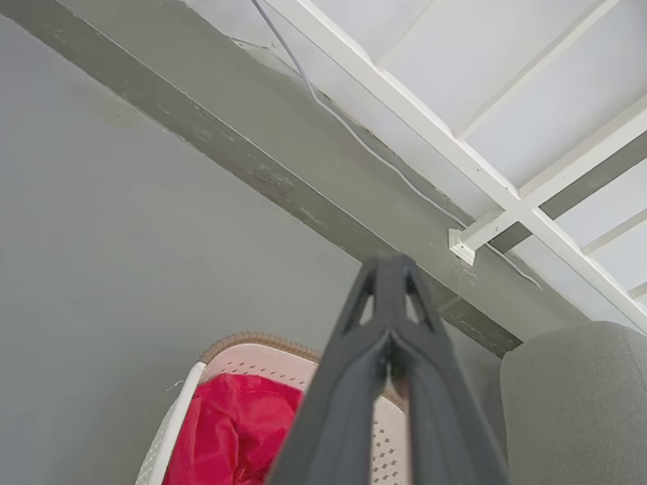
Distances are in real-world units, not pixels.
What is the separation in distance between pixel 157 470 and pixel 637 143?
3.421 feet

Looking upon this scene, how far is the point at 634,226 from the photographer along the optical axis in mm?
810

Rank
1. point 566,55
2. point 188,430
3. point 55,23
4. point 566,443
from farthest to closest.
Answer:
point 566,55, point 55,23, point 566,443, point 188,430

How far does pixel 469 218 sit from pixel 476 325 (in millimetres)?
314

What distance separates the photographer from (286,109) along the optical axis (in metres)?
0.839

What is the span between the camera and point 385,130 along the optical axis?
103.9 cm

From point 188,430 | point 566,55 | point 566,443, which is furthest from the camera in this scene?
point 566,55

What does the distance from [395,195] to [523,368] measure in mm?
422

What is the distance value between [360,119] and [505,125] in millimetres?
341

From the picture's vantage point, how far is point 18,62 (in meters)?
0.630

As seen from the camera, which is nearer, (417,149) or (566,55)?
(566,55)

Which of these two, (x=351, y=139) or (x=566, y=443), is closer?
(x=566, y=443)

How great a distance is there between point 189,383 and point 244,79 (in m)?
0.610

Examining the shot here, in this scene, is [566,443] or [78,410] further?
[566,443]

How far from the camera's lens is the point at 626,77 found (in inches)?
34.08

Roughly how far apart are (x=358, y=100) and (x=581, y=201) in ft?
1.919

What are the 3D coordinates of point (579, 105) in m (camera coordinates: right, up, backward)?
(0.578, 0.313, -0.925)

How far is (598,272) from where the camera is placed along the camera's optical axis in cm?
88.4

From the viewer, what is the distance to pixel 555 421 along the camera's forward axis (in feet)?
1.854

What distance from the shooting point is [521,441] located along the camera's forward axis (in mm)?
594

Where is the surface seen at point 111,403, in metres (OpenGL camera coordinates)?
(-0.212, -0.162, -0.458)

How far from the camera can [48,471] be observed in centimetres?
40.0

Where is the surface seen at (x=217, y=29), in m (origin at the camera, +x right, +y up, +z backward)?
(-0.201, 0.413, -0.863)
